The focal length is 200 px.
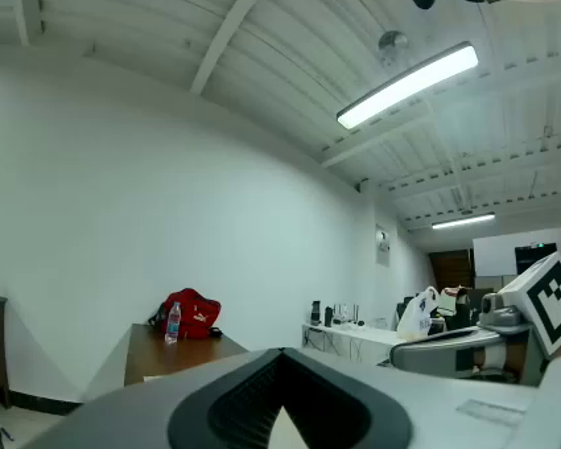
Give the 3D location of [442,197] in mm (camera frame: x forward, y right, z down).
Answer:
(3158, 2993, -589)

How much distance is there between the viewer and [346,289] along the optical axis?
240.6 centimetres

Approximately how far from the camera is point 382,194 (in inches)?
124.62

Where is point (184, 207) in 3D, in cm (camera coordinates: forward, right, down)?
(139.1, -70.8, -13.6)

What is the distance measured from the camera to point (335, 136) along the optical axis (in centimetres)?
233.6

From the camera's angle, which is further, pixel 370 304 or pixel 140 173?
pixel 370 304

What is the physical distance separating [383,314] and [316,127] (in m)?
2.683

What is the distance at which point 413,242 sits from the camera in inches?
179.56

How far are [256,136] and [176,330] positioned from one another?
6.118 ft

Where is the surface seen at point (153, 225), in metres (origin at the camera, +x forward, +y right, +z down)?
(1.231, -0.868, -0.016)

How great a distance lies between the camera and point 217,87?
1.763 meters

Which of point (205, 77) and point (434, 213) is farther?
point (434, 213)

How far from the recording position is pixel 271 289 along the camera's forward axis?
1.704 metres

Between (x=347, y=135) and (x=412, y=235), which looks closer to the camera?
(x=347, y=135)

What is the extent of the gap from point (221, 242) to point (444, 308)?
8.719 feet

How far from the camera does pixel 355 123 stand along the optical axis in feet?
5.339

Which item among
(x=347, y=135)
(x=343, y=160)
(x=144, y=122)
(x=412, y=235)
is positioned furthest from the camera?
(x=412, y=235)

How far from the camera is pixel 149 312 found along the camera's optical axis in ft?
3.537

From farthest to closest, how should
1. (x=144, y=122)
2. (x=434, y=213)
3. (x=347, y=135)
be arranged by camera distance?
1. (x=434, y=213)
2. (x=347, y=135)
3. (x=144, y=122)

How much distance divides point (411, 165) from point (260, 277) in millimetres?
2628

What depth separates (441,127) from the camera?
161.7cm

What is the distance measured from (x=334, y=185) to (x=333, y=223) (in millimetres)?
566

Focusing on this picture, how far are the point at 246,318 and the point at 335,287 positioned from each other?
4.065 feet
